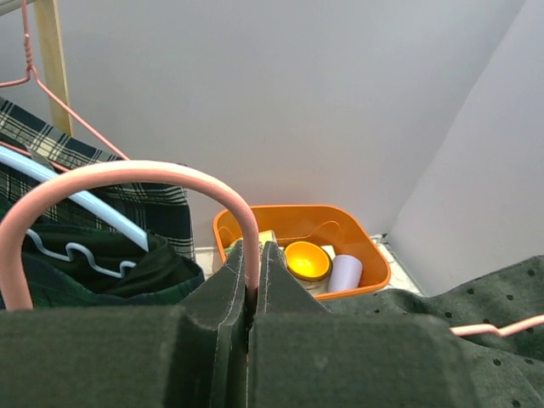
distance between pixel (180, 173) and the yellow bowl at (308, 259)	78.4cm
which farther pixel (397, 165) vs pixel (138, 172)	pixel (397, 165)
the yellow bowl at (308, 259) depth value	84.3cm
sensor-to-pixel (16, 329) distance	3.3cm
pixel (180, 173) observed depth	7.8cm
